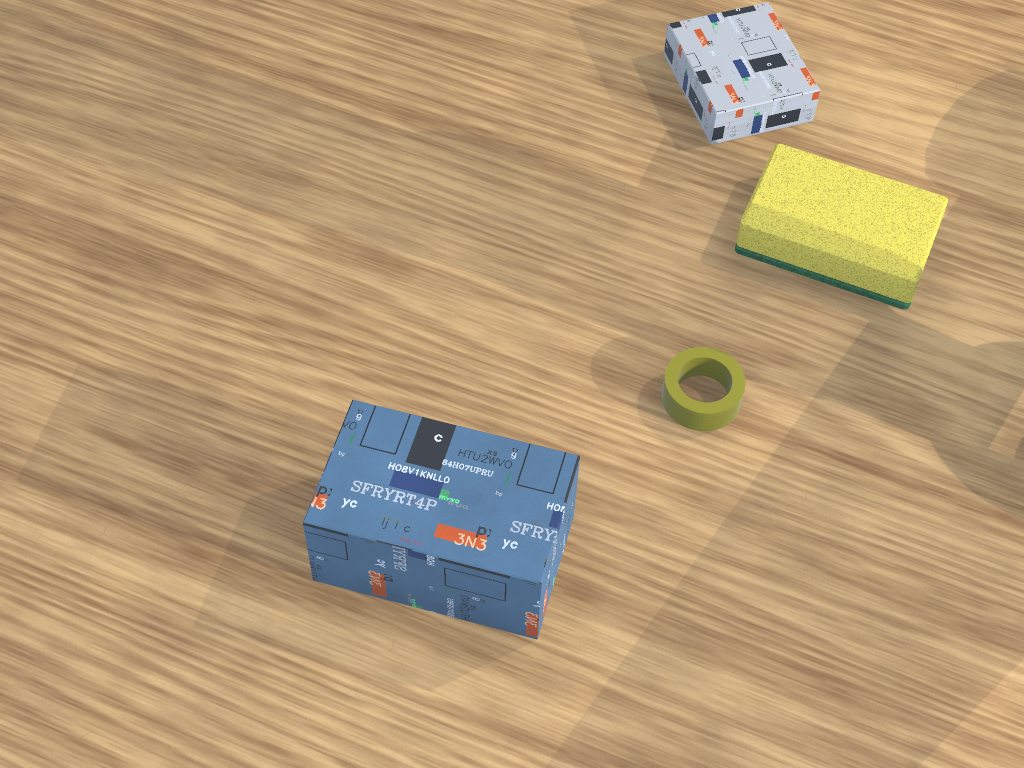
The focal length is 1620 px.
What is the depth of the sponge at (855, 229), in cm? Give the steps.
Real size ≈ 11.3 cm
Opposite edges: (752, 195), (928, 254)
Size in pixels = √((928 − 752)² + (254 − 195)²) = 186 px
Distance from the camera = focal length × real size / size in pixels = 1620 × 11.3 / 186 = 98.4 cm
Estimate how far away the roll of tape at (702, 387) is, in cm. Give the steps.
Real size ≈ 5.1 cm
Opposite edges: (692, 429), (713, 348)
Size in pixels = √((713 − 692)² + (429 − 348)²) = 84 px
Distance from the camera = focal length × real size / size in pixels = 1620 × 5.1 / 84 = 98.4 cm
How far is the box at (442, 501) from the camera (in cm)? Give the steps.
Real size ≈ 10.0 cm
Opposite edges: (415, 606), (462, 427)
Size in pixels = √((462 − 415)² + (606 − 427)²) = 185 px
Distance from the camera = focal length × real size / size in pixels = 1620 × 10.0 / 185 = 87.6 cm
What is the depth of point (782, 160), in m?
1.03
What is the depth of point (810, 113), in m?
1.08
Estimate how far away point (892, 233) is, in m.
1.00
